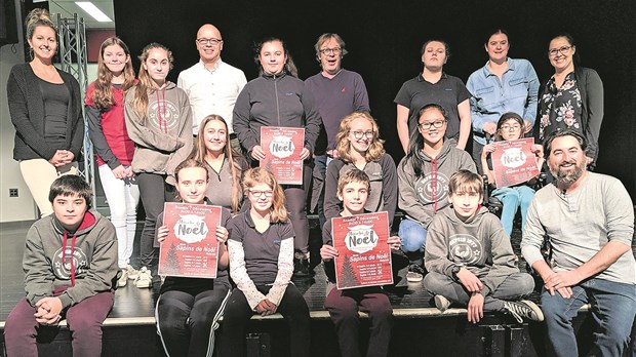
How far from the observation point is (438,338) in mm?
3137

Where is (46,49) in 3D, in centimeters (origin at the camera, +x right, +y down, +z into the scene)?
(-182, -87, 367)

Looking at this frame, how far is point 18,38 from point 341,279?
19.9ft

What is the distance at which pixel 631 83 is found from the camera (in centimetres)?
625

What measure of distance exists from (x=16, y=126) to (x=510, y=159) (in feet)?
11.2

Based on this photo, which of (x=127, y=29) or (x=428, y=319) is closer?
(x=428, y=319)

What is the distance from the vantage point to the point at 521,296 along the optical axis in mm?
3092

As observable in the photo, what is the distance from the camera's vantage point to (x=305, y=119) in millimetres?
3992

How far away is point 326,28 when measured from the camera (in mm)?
6059

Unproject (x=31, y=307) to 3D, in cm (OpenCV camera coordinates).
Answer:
(-153, 69, 291)

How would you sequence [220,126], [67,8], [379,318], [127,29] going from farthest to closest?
[67,8]
[127,29]
[220,126]
[379,318]

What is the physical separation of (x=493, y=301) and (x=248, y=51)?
13.1ft

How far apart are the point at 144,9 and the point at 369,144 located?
3.40 m

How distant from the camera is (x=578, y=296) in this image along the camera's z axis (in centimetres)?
295

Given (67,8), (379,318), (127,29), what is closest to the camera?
(379,318)

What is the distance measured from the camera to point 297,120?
12.8 feet

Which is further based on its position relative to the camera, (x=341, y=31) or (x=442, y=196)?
(x=341, y=31)

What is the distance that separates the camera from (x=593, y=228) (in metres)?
2.97

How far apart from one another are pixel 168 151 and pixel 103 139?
0.47 m

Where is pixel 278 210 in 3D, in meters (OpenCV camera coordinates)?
(-0.23, 0.18, 3.12)

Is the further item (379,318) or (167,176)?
(167,176)

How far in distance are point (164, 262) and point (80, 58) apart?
5.00 meters

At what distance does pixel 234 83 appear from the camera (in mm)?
4004
